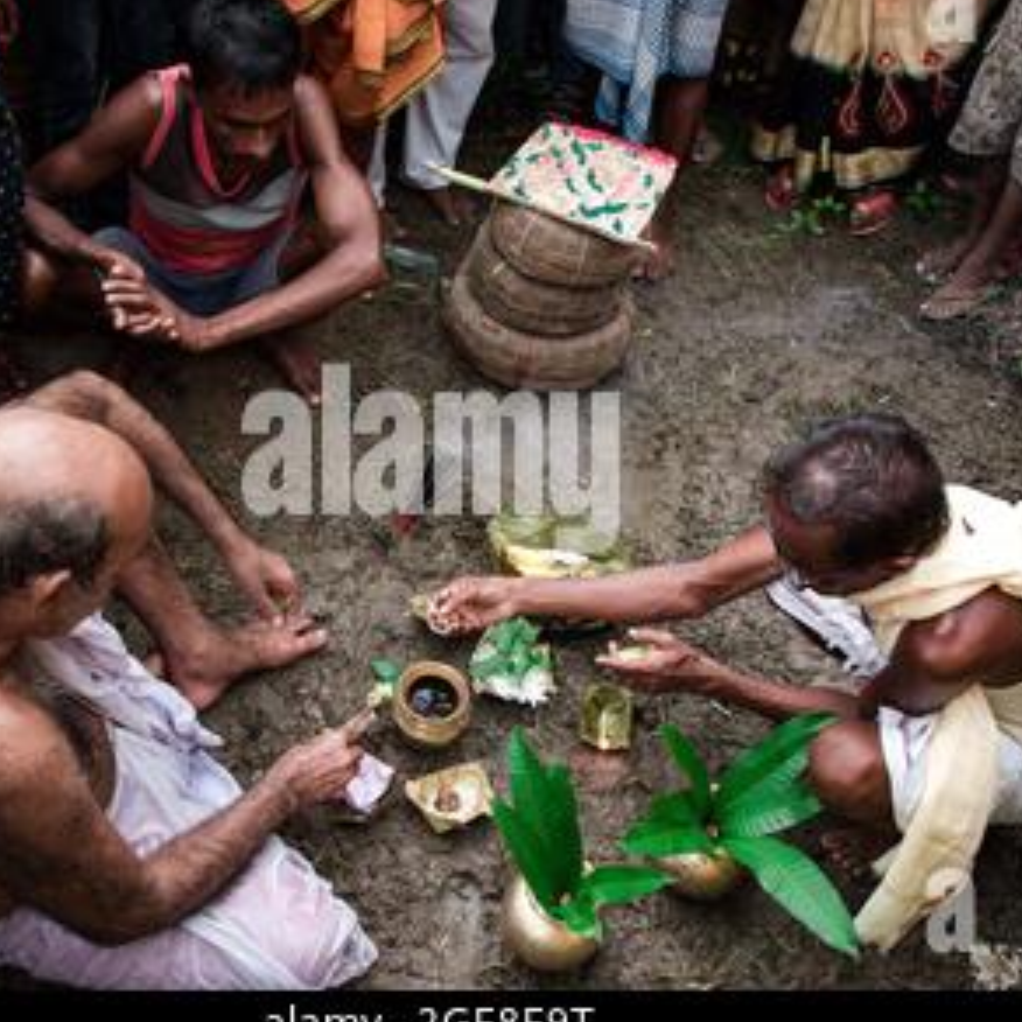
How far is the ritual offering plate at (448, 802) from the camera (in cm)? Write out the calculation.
Opposite edges: (407, 800), (487, 772)
True span: about 19.7 cm
Span in pixels = sqrt((487 - 407)^2 + (800 - 772)^2) = 85 px
Focal length: about 1290 px
Distance = focal length * true span / span in pixels = 1290 * 19.7 / 85 = 299.0 cm
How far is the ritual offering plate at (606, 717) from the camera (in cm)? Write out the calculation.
Opposite edges: (606, 681), (606, 753)
True span: about 17.5 cm
Span in pixels = 753 - 681 = 72 px
Distance = focal length * true span / span in pixels = 1290 * 17.5 / 72 = 313.5 cm
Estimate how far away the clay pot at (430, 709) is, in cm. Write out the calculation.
Opposite edges: (431, 659), (431, 749)
True span: about 21.0 cm
Span in pixels = 749 - 659 = 90 px
Distance = focal length * true span / span in pixels = 1290 * 21.0 / 90 = 301.0 cm
